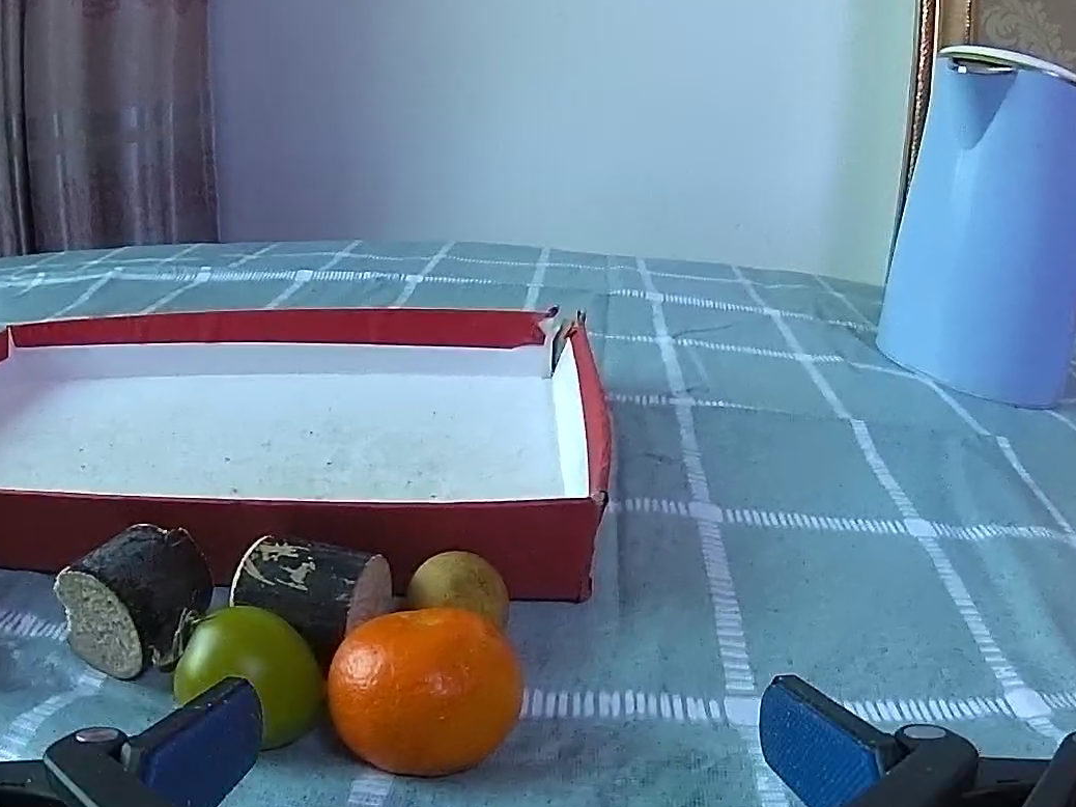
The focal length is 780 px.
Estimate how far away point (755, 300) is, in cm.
58.3
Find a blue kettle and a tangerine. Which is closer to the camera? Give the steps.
Blue kettle: at (984, 297), depth ~ 41.5 cm
Tangerine: at (425, 686), depth ~ 15.8 cm
Comparison: 15.8 < 41.5
Answer: tangerine
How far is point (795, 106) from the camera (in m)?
0.964
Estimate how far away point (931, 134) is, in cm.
43.0
